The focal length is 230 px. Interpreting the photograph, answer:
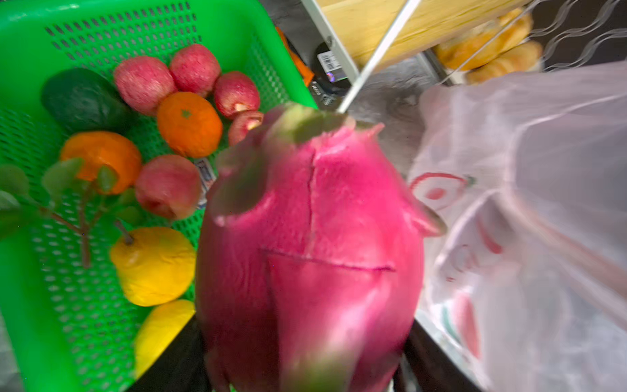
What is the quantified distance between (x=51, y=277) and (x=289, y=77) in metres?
0.25

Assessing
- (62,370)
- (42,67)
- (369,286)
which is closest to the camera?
(369,286)

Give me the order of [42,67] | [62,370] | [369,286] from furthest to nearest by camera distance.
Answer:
[42,67] → [62,370] → [369,286]

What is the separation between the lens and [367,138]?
6.9 centimetres

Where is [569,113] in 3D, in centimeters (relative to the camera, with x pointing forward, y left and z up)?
(13.2, -14.4, 4.3)

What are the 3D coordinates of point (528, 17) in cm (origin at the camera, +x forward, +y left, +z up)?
(47.6, -45.0, 34.8)

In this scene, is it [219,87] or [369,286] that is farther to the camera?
[219,87]

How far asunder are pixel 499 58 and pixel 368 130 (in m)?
0.55

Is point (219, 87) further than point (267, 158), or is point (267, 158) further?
point (219, 87)

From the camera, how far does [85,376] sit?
0.526ft

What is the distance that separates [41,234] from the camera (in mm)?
165

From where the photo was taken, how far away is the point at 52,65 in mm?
204

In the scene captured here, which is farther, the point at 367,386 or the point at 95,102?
the point at 95,102

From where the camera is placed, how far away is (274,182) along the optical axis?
0.06m

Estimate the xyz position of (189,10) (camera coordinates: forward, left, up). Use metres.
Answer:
(0.236, 0.137, 0.191)

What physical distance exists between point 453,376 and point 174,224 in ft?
0.88

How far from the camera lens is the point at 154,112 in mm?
245

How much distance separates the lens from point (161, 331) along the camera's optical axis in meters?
0.20

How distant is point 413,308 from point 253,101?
25.9 cm

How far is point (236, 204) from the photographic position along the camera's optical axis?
0.06 m

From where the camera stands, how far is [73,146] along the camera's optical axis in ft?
0.64

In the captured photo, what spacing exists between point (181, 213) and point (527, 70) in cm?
65.6
